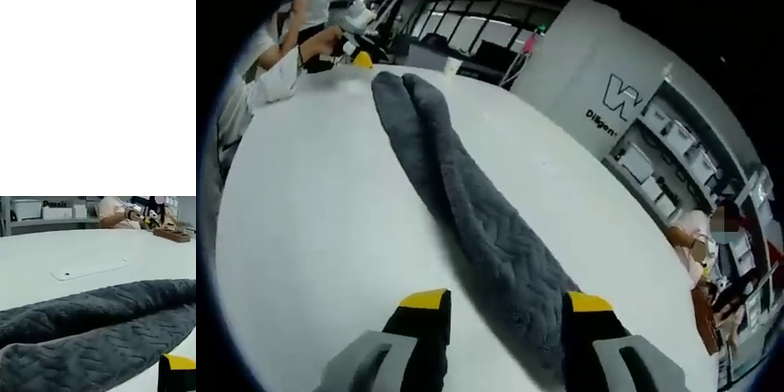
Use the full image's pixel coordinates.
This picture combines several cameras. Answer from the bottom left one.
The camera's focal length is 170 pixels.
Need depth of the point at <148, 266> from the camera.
53.0 cm
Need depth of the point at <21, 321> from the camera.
18.7 cm
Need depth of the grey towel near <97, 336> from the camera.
21.4 cm
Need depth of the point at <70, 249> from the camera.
61.6 cm
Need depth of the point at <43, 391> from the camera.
13.1 cm
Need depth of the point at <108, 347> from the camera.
20.0 cm
